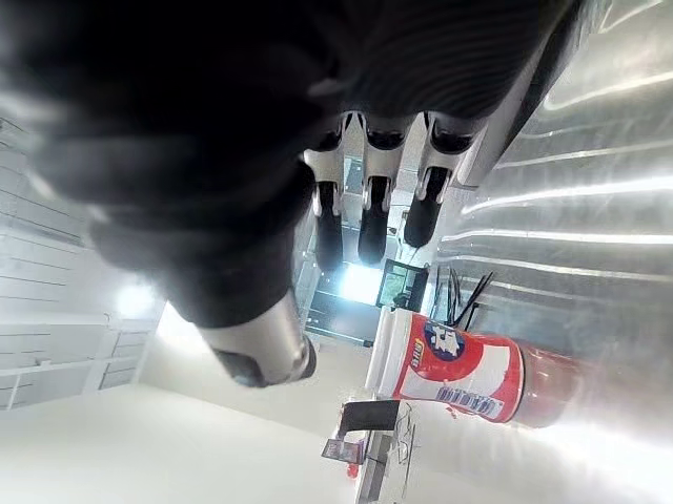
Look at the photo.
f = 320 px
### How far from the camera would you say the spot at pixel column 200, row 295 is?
6.5 centimetres

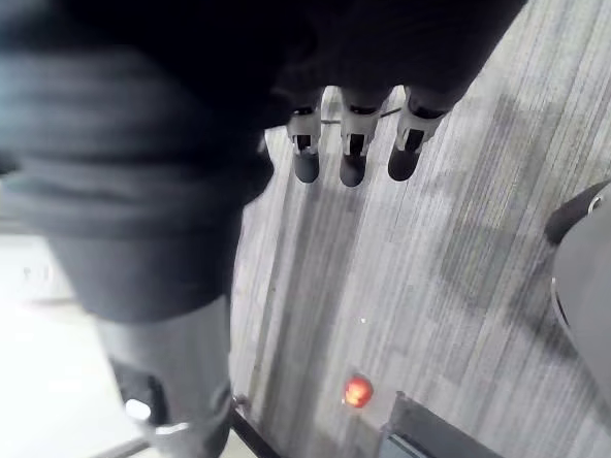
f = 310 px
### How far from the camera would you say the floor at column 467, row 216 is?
59.0 centimetres

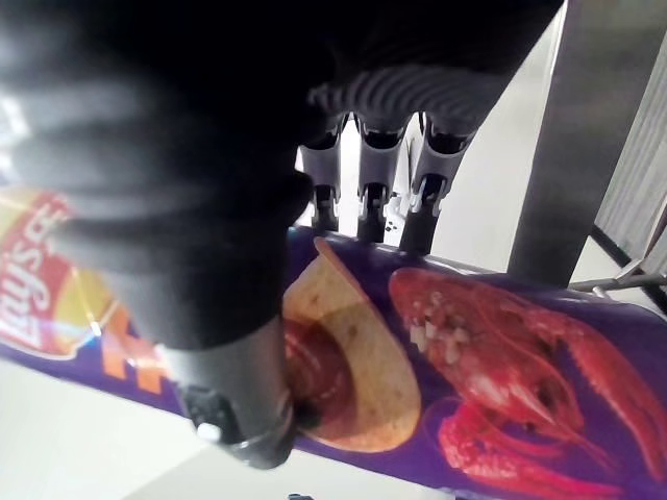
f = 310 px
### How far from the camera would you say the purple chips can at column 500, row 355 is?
8.9 centimetres

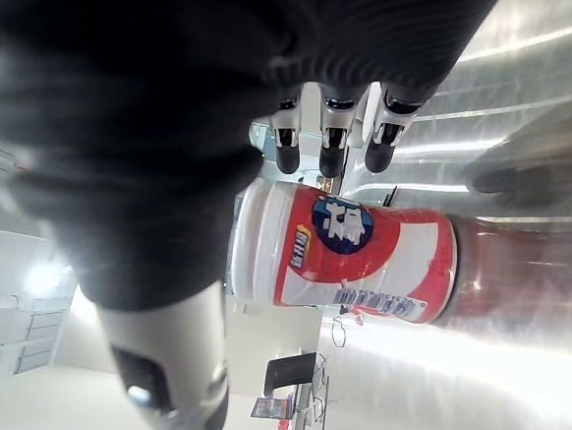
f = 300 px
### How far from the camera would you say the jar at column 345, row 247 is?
12.3 centimetres

